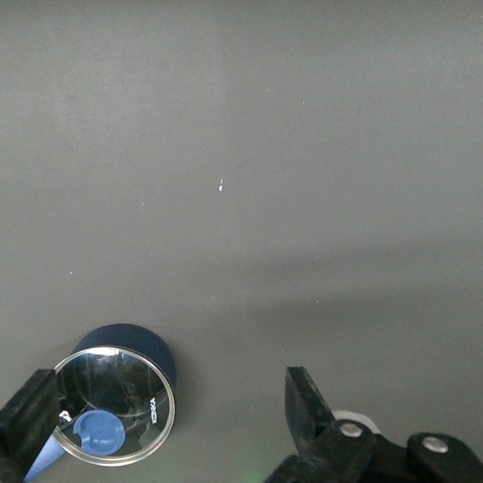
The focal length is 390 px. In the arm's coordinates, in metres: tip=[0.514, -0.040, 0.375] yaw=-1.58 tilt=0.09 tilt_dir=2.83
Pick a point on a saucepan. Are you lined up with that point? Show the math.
Saucepan: pixel (118, 395)
Where the gripper would land: (197, 244)
Offset right in the image: about -0.100 m
Offset up in the image: about -0.176 m
Image right, in the arm's axes = (cos(yaw), sin(yaw)) = (cos(-1.58), sin(-1.58)) = (-0.009, -1.000)
Image up, in the arm's axes = (-sin(yaw), cos(yaw)) = (1.000, -0.009)
Move = offset right * image right + offset up * image up = -0.100 * (-0.009, -1.000) + (-0.176) * (1.000, -0.009) = (-0.175, 0.102) m
New position = tip + move = (0.514, -0.040) + (-0.175, 0.102) = (0.339, 0.062) m
Distance to move = sqrt((-0.175)^2 + 0.102^2) = 0.203 m
Lined up (within 0.02 m)? 0.203 >= 0.02, so no
